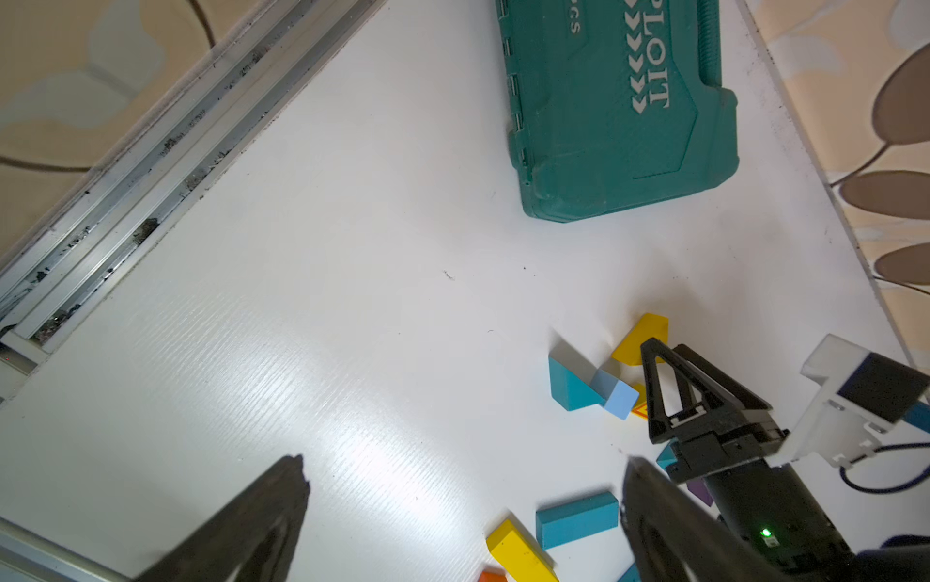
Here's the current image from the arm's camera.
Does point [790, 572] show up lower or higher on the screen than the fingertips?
Lower

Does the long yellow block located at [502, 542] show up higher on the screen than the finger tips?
No

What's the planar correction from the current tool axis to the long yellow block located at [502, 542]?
Right by 0.036 m; down by 0.251 m

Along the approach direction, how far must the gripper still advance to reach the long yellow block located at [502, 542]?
0.112 m

